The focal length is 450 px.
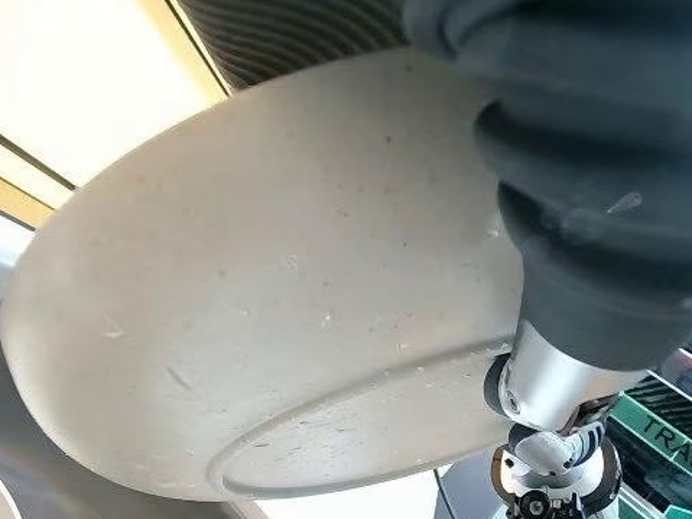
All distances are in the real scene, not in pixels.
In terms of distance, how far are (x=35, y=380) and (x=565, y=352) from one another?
12.6 cm

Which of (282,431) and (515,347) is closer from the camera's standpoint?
(515,347)

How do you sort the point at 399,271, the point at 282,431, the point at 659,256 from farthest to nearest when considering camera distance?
1. the point at 282,431
2. the point at 399,271
3. the point at 659,256

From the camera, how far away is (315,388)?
0.326 feet

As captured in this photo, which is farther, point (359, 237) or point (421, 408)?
point (421, 408)

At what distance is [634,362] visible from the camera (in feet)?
0.247

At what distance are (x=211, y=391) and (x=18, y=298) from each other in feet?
0.166

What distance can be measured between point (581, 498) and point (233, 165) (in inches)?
14.70

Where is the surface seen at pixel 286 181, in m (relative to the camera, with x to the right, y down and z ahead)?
(-0.010, -0.013, 0.080)

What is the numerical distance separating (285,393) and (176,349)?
25mm

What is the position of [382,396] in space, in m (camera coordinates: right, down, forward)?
(0.013, 0.049, 0.156)

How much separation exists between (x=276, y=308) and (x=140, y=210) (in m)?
0.029

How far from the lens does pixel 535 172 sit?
6.1 centimetres

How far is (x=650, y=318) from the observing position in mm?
66

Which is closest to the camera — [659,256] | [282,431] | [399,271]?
[659,256]

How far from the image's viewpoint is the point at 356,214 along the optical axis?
0.266 ft

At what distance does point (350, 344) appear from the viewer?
3.67 inches

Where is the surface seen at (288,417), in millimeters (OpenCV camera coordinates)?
(-14, 37, 105)

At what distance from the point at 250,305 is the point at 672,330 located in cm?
7.6

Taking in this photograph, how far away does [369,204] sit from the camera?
8.0 centimetres

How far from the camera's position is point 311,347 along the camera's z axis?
0.095m

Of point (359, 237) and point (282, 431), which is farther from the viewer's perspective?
point (282, 431)

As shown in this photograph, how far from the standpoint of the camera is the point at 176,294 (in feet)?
0.301
